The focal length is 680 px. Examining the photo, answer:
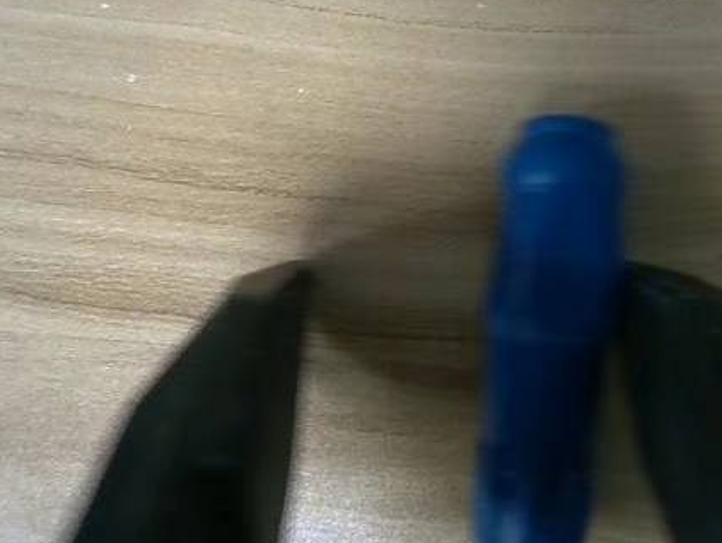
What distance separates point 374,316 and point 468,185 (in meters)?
0.026

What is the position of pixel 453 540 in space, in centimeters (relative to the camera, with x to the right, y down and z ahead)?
(1.4, 4.2, 10.7)

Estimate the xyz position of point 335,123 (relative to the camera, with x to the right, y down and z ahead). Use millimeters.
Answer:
(-4, -24, 111)

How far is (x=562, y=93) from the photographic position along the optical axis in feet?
0.344

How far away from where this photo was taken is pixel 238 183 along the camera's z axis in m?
0.112

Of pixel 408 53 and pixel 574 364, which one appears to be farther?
pixel 408 53

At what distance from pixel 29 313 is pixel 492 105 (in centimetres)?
8.4

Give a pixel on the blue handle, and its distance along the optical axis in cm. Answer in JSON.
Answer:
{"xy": [550, 345], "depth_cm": 8.7}

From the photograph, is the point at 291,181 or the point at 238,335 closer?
the point at 238,335

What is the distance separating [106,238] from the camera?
0.115m

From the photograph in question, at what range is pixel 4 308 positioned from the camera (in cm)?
11.6

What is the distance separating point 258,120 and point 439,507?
69mm

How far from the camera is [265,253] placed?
111 mm

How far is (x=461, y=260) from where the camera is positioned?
0.346 ft

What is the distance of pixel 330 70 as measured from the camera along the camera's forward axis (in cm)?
11.1

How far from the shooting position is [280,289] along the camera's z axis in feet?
0.309
